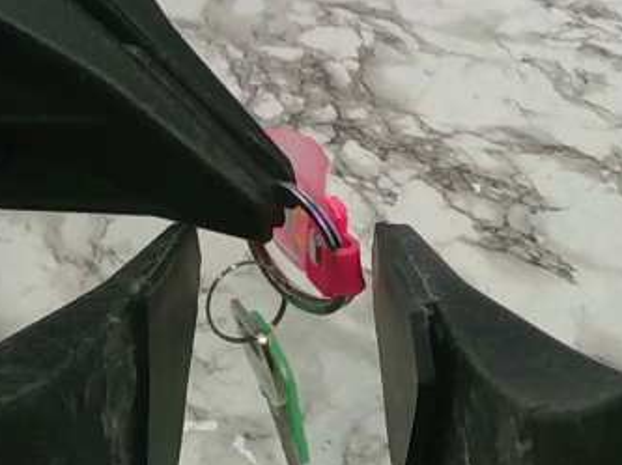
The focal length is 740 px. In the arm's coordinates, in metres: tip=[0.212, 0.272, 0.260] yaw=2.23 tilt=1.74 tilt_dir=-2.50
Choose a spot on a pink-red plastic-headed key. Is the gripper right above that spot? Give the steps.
Pink-red plastic-headed key: pixel (335, 273)
Where the gripper would land: (285, 237)
Error right in the picture ≈ 0.010 m
Error up in the picture ≈ -0.010 m
Picture right, in the arm's axes = (cos(yaw), sin(yaw)) = (cos(2.23), sin(2.23)) = (-0.612, 0.790)
Picture up, in the arm's axes = (-sin(yaw), cos(yaw)) = (-0.790, -0.612)
Move = error right × picture right + error up × picture up = 0.010 × (-0.612, 0.790) + (-0.010) × (-0.790, -0.612) = (0.002, 0.014) m
Goal = tip + move = (0.212, 0.272) + (0.002, 0.014) = (0.214, 0.286) m
Distance to move = √(0.002² + 0.014²) = 0.014 m
Lined up (within 0.02 m)? 0.014 < 0.02, so yes
